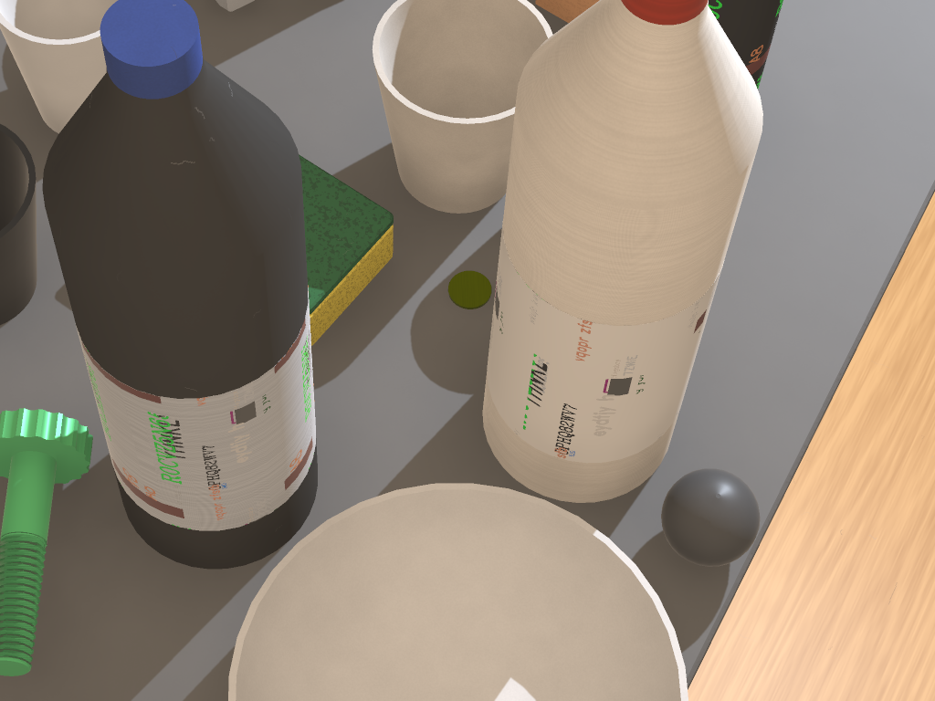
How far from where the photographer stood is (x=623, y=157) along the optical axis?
25.08 inches

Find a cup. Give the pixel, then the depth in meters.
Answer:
(454, 80), 0.929 meters

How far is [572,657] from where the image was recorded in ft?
2.63

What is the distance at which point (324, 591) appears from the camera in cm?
79.6

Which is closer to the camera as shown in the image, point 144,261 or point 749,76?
point 144,261

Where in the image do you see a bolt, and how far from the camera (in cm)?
[32,478], 80.5 cm

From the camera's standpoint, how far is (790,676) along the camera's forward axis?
5.781 ft

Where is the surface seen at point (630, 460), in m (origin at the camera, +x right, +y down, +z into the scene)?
(0.071, 0.048, 0.820)

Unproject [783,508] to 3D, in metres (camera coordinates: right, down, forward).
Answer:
(0.310, 0.155, 1.850)

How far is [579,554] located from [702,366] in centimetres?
13.3

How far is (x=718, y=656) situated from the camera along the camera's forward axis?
1.77m

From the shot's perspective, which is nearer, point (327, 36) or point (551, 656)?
point (551, 656)

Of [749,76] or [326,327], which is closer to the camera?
[749,76]

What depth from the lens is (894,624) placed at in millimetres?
1793

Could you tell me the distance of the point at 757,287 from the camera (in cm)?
90.9

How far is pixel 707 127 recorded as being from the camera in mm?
637

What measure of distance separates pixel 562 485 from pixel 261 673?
159mm

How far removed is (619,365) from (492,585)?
130 millimetres

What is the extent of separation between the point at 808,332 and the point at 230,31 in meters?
0.33
